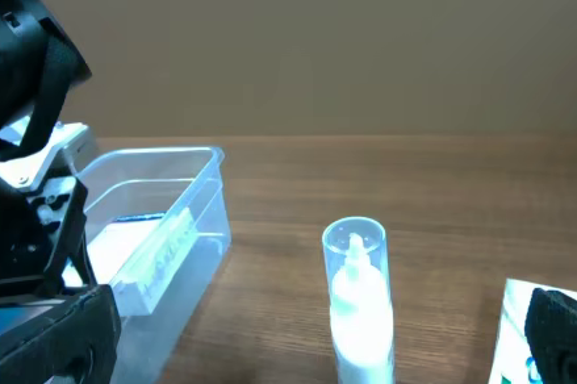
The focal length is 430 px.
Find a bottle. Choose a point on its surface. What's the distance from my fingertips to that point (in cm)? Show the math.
Where the fingertips would meet: pixel (332, 307), depth ≈ 9.5 cm
Bottle: pixel (354, 342), depth ≈ 19.5 cm
Forward = object depth - fingertip depth = 19.5 - 9.5 = 10.0 cm
Right of the fingertips ≈ 1.0 cm
Down from the fingertips ≈ 5.3 cm
Total distance = sqrt(forward^2 + right^2 + down^2) = sqrt(10.0^2 + 1.0^2 + 5.3^2) = 11.4 cm
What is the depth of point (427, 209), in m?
0.441
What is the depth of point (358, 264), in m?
0.190
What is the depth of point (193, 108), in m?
0.677
